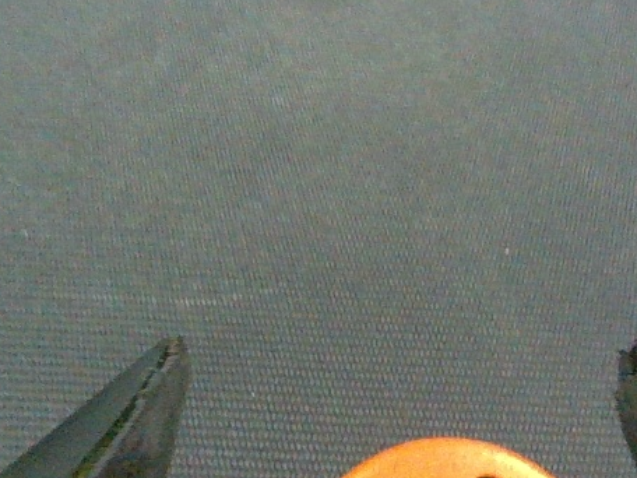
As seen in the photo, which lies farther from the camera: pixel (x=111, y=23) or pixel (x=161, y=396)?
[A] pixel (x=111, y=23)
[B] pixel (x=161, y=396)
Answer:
A
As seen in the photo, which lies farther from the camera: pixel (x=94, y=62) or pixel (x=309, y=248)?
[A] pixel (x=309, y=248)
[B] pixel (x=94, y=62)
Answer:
B
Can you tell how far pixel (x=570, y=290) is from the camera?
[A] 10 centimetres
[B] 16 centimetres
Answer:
B
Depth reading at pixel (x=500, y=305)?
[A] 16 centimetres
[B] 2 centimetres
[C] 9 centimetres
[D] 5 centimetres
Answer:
A
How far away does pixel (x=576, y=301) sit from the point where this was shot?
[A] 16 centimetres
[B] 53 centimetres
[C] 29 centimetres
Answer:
A
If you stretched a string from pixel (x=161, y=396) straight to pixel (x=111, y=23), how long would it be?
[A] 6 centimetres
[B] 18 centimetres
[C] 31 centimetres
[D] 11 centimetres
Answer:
B
